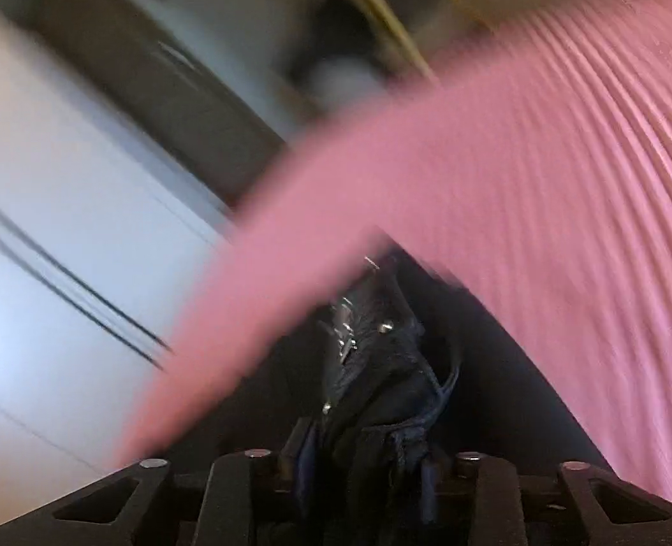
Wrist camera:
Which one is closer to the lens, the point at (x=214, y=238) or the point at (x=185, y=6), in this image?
point at (x=214, y=238)
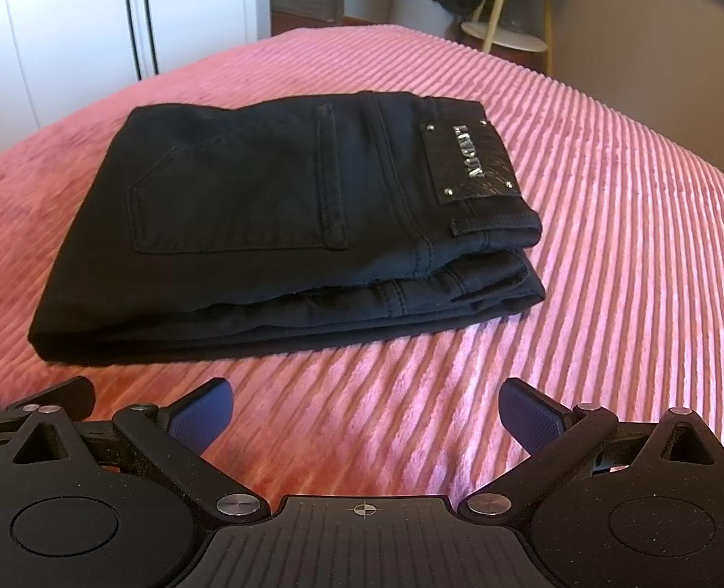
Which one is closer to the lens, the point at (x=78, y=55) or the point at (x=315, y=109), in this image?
point at (x=315, y=109)
